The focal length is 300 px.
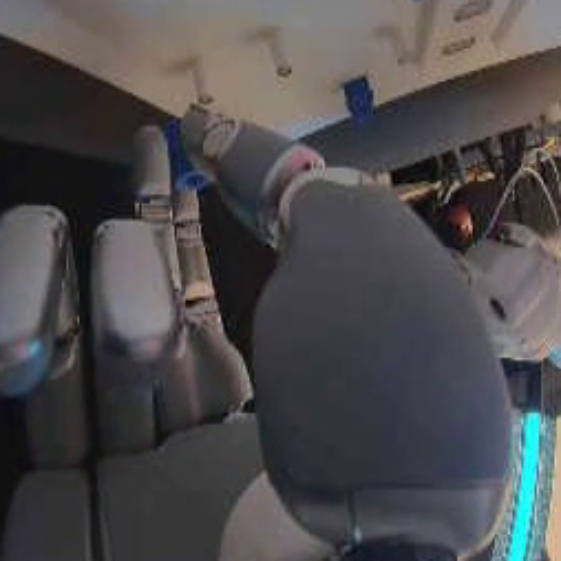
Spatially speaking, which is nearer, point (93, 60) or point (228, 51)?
point (93, 60)

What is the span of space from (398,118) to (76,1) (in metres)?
0.305

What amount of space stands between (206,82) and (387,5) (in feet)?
0.339

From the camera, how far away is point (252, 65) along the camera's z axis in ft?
0.472

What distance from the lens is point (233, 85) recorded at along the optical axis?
0.156 meters

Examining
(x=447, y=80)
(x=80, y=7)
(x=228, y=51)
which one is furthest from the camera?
(x=447, y=80)

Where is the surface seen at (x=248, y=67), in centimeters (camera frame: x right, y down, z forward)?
(-1.6, -9.4, 14.5)

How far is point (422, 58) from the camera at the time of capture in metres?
0.169

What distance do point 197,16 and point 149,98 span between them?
0.055 m

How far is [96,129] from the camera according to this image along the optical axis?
0.151m

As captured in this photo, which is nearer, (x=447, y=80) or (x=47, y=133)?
(x=47, y=133)

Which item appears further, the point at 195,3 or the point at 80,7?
the point at 195,3

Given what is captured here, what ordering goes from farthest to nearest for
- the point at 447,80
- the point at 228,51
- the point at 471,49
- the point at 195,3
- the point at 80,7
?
the point at 447,80 > the point at 471,49 > the point at 228,51 > the point at 195,3 > the point at 80,7

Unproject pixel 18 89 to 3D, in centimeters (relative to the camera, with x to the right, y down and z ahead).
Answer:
(-11.9, -6.9, 9.0)

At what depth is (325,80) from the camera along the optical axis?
18.2 centimetres

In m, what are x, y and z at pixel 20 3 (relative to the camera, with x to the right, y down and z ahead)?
(-0.084, -0.072, 0.055)

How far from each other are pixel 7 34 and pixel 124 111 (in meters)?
0.086

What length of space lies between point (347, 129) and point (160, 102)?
0.203 metres

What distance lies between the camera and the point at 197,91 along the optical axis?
0.485ft

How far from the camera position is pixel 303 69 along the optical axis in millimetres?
162

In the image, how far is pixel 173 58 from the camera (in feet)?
0.386

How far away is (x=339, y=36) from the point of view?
0.139 m

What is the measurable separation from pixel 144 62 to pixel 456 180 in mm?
1486
